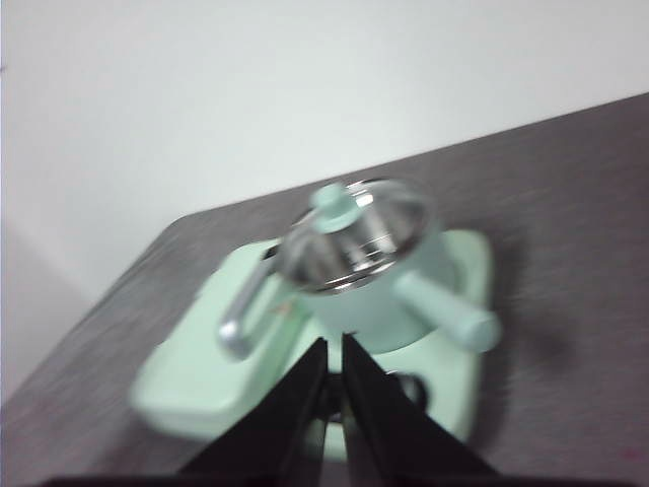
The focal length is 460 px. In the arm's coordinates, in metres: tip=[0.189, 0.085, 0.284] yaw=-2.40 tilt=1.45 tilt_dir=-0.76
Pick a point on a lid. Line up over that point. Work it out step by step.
Lid: at (361, 225)
Spot straight below the gripper: below the picture
Gap right in the picture ≈ -0.027 m
Gap up in the picture ≈ 0.286 m
Picture right, in the arm's axes = (cos(yaw), sin(yaw)) = (cos(-2.40), sin(-2.40)) = (-0.737, -0.675)
Picture up, in the arm's axes = (-sin(yaw), cos(yaw)) = (0.675, -0.737)
Move = gap right × picture right + gap up × picture up = -0.027 × (-0.737, -0.675) + 0.286 × (0.675, -0.737) = (0.213, -0.193) m
New position = tip + move = (0.189, 0.085) + (0.213, -0.193) = (0.402, -0.108) m
Distance to move = √(0.213² + (-0.193)²) = 0.287 m
Lined up already (within 0.02 m)? 0.287 ≥ 0.02, so no
